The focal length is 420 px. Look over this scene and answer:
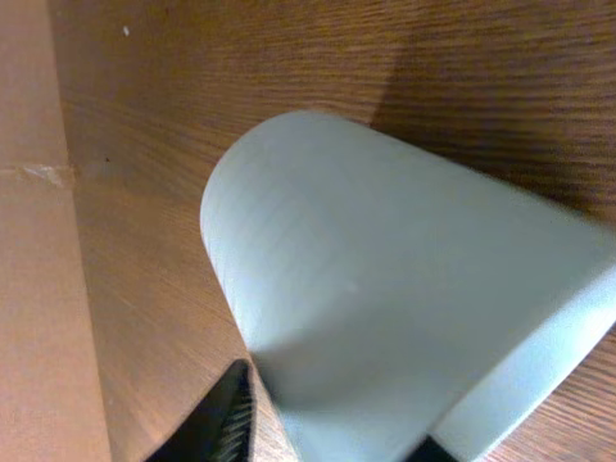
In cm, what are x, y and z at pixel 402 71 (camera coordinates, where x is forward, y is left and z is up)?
(12.7, -2.9, 4.9)

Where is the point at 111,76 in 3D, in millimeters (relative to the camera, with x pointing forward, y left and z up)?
(292, 139, 109)

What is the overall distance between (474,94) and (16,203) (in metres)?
0.399

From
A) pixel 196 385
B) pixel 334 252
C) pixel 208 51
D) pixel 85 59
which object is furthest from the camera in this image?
pixel 85 59

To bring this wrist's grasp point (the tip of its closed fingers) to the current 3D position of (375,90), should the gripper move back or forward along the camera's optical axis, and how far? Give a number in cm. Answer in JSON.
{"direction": "forward", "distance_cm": 4.0}

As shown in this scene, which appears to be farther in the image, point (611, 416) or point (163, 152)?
point (163, 152)

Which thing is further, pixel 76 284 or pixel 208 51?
pixel 76 284

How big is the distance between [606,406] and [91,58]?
36.2cm

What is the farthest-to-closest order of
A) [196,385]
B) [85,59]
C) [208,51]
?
[85,59], [196,385], [208,51]

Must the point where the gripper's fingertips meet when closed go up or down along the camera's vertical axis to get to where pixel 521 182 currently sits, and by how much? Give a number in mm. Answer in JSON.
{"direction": "up", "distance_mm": 46}

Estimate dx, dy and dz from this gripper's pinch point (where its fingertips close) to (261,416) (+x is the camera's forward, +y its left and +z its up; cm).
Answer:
(12.5, 2.3, -6.4)

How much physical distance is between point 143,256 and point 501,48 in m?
0.269

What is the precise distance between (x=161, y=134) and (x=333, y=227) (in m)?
0.205

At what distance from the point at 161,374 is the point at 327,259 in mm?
286

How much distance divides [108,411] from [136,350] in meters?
0.155

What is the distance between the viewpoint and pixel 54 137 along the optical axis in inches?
14.97

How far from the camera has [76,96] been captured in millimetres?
348

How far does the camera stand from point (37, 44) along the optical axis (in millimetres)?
358

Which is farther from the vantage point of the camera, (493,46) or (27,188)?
(27,188)

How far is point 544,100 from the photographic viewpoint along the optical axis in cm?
10.1

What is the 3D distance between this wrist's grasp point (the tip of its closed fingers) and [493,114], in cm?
8.3

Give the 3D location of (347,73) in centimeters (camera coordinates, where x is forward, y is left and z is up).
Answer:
(14.3, -1.3, 5.4)

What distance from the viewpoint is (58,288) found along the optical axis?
402 mm

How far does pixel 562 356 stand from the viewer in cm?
10.3

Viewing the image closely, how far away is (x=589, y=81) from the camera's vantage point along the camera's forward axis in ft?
0.307

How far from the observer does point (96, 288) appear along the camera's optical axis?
0.397m

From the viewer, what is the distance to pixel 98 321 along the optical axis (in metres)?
0.413
